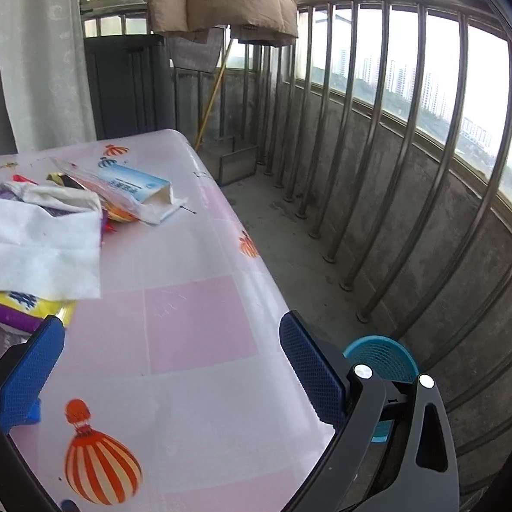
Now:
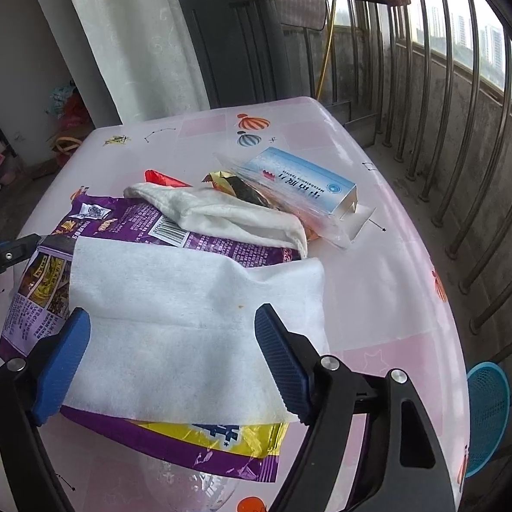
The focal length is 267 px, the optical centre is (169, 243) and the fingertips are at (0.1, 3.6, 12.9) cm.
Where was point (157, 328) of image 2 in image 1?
out of view
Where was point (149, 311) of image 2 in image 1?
out of view
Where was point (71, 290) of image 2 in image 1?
out of view
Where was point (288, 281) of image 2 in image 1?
[74, 219]
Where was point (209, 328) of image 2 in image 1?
[26, 246]
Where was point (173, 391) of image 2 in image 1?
[0, 275]
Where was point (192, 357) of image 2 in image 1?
[13, 260]
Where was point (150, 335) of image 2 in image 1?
out of view
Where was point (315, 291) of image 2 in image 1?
[94, 227]
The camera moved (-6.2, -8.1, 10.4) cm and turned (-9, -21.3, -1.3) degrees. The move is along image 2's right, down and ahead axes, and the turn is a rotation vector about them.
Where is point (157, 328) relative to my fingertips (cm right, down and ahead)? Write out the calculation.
In image 1: out of view, so can't triangulate
Estimated depth ~ 13.4 cm
Right of the camera ~ -0.6 cm
Down from the camera ~ 4.5 cm
Offset = (right, down, depth) - fingertips = (-0.6, 4.5, 13.4) - (0.1, 3.6, 12.9) = (-0.7, 0.9, 0.5) cm
Between the fingers? yes
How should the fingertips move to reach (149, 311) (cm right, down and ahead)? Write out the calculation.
In image 1: out of view, so can't triangulate
Estimated depth ~ 13.2 cm
Right of the camera = (x - centre x) * depth / focal length = (149 - 169) * 13.2 / 267 = -1.0 cm
Down from the camera = (y - centre y) * depth / focal length = (311 - 243) * 13.2 / 267 = 3.4 cm
Offset = (right, down, depth) - fingertips = (-1.0, 3.4, 13.2) - (0.1, 3.6, 12.9) = (-1.1, -0.2, 0.3) cm
Between the fingers? yes
